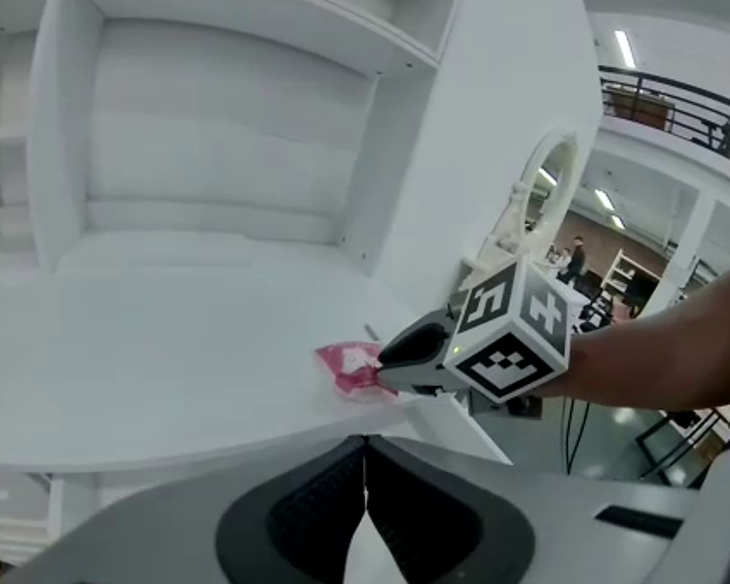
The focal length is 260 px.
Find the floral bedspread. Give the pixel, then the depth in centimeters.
I can't see the floral bedspread here.
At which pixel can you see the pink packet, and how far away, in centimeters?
(348, 364), 31.7 centimeters
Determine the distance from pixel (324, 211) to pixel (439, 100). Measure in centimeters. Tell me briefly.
In the real scene, pixel (324, 211) and pixel (439, 100) are separated by 53.9 centimeters, point to point.
